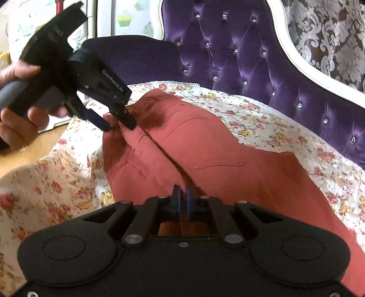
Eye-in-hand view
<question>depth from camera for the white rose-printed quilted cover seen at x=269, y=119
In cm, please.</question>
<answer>38.9 cm</answer>
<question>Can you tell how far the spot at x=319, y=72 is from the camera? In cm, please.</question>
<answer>34.4 cm</answer>
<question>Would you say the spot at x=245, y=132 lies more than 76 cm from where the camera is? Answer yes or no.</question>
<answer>no</answer>
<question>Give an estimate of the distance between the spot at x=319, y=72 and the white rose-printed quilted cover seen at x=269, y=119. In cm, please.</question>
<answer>23.7 cm</answer>
